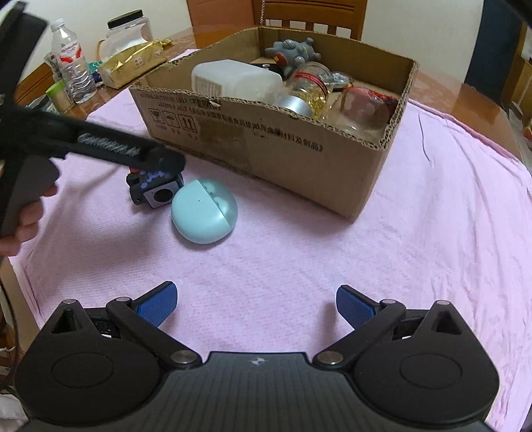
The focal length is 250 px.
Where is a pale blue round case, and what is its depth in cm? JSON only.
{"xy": [202, 216], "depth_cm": 17.7}
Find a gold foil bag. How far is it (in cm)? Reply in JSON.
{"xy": [132, 61], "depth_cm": 36.5}
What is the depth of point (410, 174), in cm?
20.6
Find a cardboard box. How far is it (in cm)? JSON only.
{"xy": [299, 146], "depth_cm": 15.3}
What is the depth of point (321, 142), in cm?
14.0
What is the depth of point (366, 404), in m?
0.039
